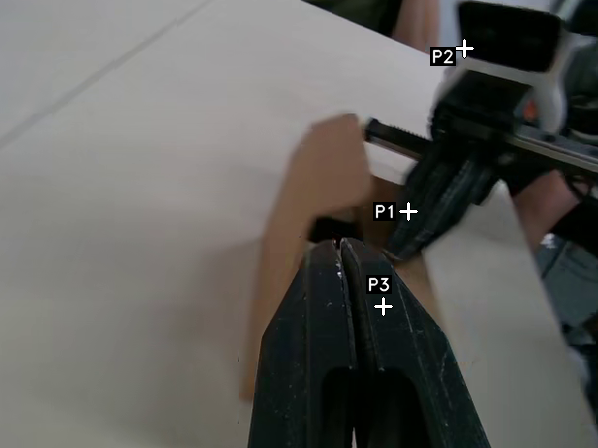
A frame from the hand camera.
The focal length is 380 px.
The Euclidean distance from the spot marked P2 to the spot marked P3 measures 0.161 m.
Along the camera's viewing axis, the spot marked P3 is 0.065 m out.
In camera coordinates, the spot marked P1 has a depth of 0.157 m.
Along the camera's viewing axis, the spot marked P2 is 0.175 m out.
